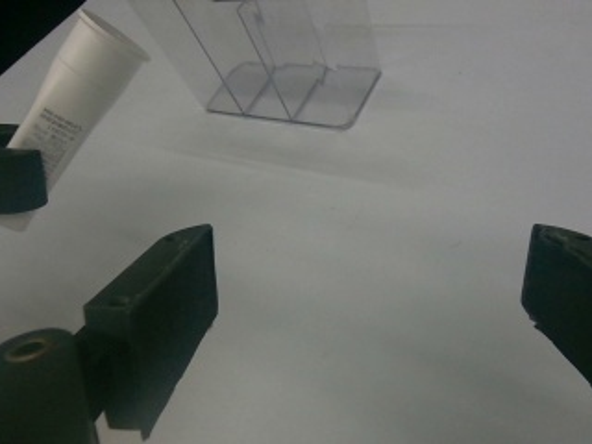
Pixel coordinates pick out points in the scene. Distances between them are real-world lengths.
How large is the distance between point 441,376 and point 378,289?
0.046m

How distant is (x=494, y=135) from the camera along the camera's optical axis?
20.6 cm

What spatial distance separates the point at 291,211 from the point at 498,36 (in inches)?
6.95

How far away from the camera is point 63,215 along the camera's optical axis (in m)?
0.300

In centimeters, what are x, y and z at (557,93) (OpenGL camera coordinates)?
(14.3, 7.0, -20.6)

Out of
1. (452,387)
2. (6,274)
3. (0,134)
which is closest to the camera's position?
(452,387)

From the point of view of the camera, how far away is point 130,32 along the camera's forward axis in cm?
45.0

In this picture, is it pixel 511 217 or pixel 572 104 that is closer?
pixel 511 217

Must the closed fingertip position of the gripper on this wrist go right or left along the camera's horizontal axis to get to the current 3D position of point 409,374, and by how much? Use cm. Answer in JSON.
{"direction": "right", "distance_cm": 2.6}

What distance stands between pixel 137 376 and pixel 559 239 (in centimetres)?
8.4

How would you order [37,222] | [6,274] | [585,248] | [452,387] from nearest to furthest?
[585,248] < [452,387] < [6,274] < [37,222]

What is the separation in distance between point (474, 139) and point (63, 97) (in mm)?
189

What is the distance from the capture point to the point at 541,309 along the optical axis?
0.277 feet

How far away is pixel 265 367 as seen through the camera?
7.13 inches

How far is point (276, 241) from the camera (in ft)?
0.717

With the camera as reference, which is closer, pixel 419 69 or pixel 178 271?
pixel 178 271

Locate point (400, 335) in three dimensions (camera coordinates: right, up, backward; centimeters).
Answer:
(4.4, -4.8, -16.7)

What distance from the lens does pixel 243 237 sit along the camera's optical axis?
0.751ft

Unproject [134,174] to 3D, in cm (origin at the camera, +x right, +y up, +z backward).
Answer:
(-11.5, 3.4, -29.9)

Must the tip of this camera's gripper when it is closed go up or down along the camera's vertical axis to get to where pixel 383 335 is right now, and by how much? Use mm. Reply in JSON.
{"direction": "down", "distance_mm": 42}

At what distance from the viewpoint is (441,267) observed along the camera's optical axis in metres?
0.177

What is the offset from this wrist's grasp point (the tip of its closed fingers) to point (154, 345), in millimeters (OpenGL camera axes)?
(-43, -15, 40)

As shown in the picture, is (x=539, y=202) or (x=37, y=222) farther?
(x=37, y=222)

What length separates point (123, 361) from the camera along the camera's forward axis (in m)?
0.066

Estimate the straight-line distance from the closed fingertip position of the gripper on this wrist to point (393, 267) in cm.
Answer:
8.0

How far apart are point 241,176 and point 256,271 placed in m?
0.072

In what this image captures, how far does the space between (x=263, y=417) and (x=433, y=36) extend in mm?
258
